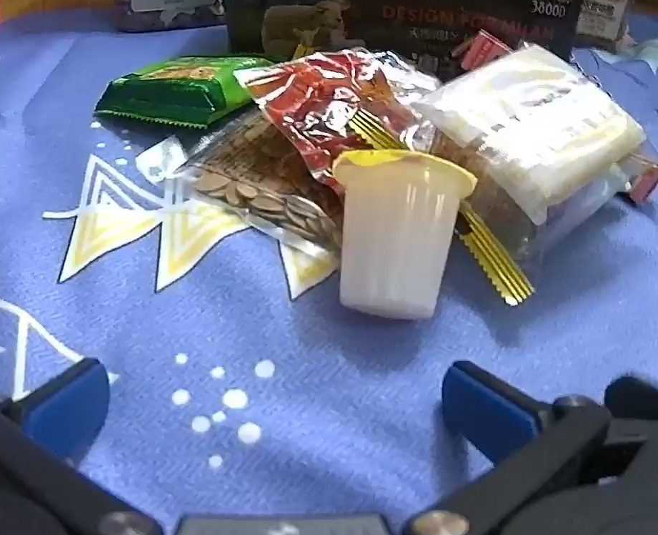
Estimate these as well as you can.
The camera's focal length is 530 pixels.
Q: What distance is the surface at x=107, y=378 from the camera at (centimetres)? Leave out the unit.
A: 13.4
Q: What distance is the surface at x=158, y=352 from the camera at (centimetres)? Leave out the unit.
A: 15.4
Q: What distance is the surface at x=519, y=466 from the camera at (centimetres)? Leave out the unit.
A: 7.3
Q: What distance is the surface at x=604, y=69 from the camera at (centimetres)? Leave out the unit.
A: 37.0
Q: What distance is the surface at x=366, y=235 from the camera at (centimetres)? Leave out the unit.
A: 16.1
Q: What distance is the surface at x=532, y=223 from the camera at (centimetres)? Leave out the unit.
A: 18.1
